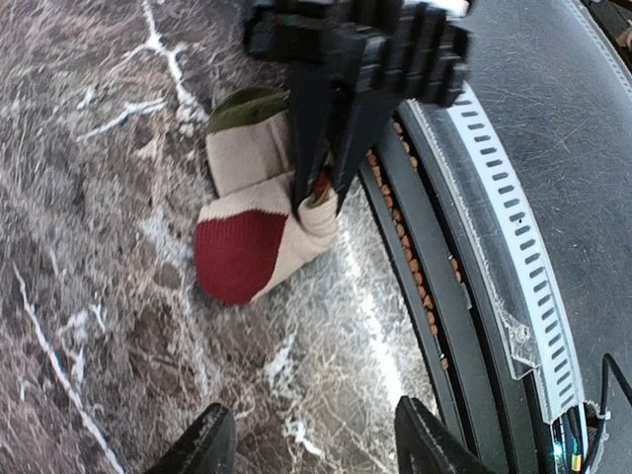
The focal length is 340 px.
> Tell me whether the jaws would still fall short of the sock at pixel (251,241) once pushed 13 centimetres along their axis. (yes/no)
no
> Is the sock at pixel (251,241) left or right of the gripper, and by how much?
Close to 1.2 inches left.
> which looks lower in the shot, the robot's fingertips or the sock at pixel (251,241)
The robot's fingertips are lower in the shot.
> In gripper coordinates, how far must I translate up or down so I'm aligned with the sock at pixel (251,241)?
Go 0.8 inches up.
